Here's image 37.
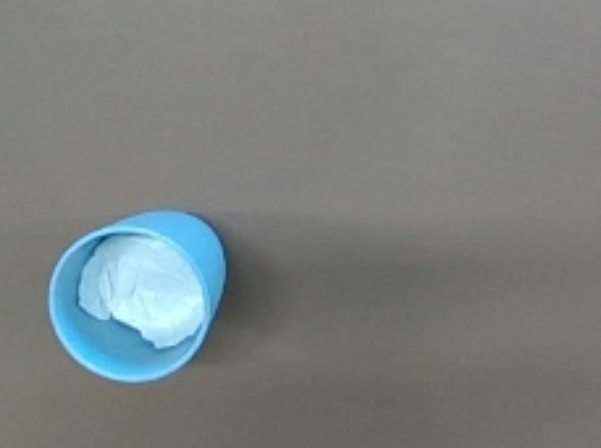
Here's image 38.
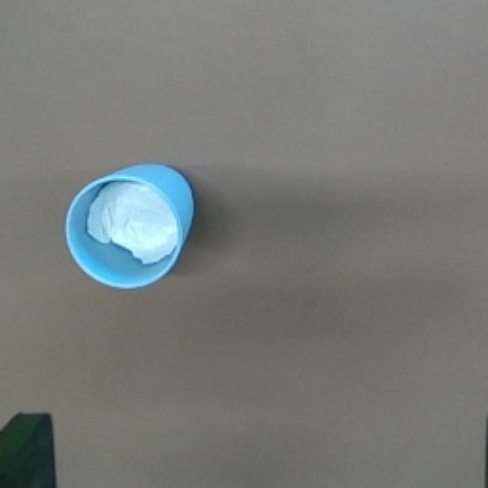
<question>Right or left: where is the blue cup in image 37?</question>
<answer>left</answer>
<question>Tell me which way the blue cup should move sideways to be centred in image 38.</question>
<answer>right</answer>
